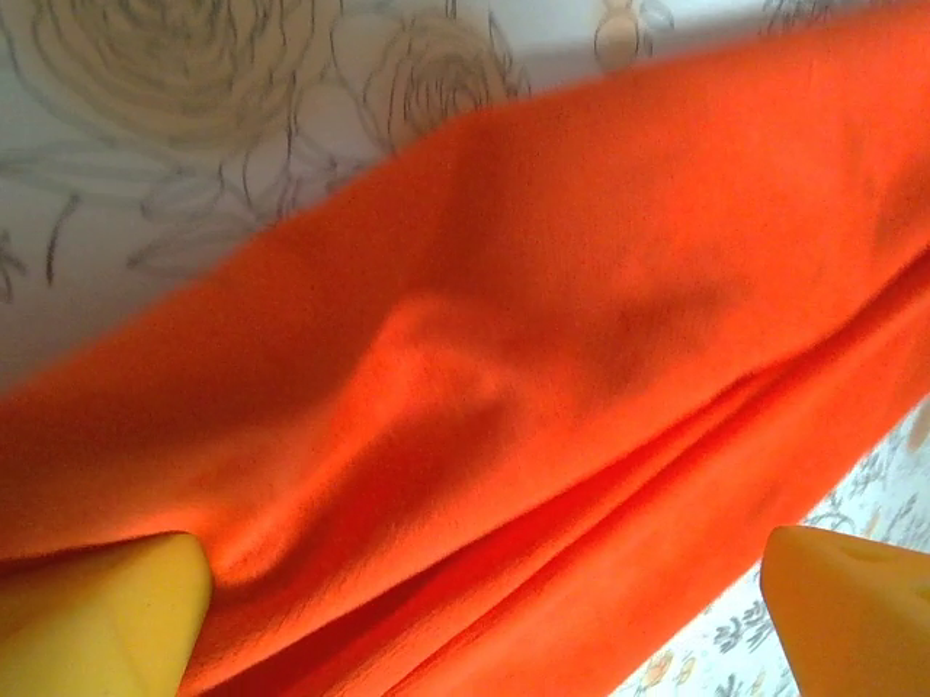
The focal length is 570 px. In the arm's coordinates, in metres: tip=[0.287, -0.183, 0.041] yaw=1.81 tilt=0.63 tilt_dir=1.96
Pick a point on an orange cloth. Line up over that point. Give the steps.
Orange cloth: at (488, 414)
Going straight down, the gripper lands at: (408, 489)
Offset right in the image ≈ 0.021 m
Offset up in the image ≈ 0.009 m
Image right, in the arm's axes = (cos(yaw), sin(yaw)) = (cos(1.81), sin(1.81)) = (-0.237, 0.972)
Image up, in the arm's axes = (-sin(yaw), cos(yaw)) = (-0.972, -0.237)
Move = offset right · image right + offset up · image up = 0.021 · (-0.237, 0.972) + 0.009 · (-0.972, -0.237) = (-0.014, 0.018) m
Goal = tip + move = (0.287, -0.183) + (-0.014, 0.018) = (0.273, -0.165) m
Length of the move = √((-0.014)² + 0.018²) = 0.023 m
Lined up already (within 0.02 m)? 0.023 ≥ 0.02, so no
